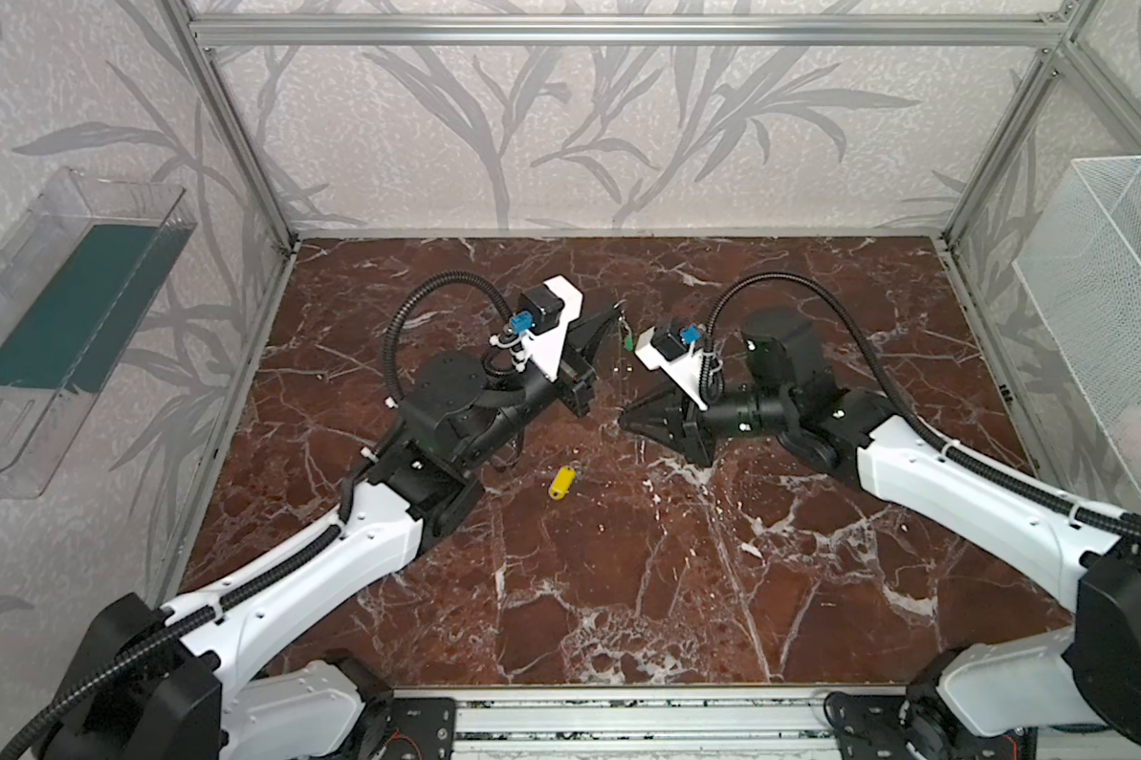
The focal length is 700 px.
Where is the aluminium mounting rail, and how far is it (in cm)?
(559, 738), 76.9 cm
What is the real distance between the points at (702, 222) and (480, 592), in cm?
72.4
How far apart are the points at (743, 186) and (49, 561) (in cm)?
107.3
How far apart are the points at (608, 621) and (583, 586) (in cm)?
5.1
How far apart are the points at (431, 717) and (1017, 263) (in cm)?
90.8
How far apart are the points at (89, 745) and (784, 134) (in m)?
1.080
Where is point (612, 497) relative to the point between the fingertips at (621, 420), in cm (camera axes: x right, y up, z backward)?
-0.4, -13.2, -16.4
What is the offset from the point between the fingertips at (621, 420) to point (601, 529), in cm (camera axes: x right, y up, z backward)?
-2.0, -16.5, -13.8
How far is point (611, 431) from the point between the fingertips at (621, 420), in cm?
23.4
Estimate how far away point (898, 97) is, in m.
1.082
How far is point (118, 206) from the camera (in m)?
0.885
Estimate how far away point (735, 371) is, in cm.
69.9
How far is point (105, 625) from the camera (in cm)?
42.4
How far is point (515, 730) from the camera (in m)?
0.771
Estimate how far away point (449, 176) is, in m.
1.186
